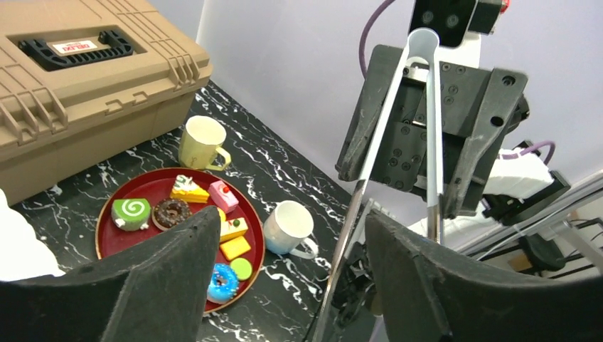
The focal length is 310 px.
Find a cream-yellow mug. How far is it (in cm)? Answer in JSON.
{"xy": [204, 135], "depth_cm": 65.0}
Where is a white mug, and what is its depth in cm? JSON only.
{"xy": [289, 222], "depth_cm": 64.7}
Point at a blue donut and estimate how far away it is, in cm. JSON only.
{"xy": [222, 288], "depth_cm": 53.0}
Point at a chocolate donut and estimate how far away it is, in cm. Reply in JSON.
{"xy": [170, 210], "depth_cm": 57.8}
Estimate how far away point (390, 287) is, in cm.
10.8
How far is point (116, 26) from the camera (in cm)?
53.8
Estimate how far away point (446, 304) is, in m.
0.068
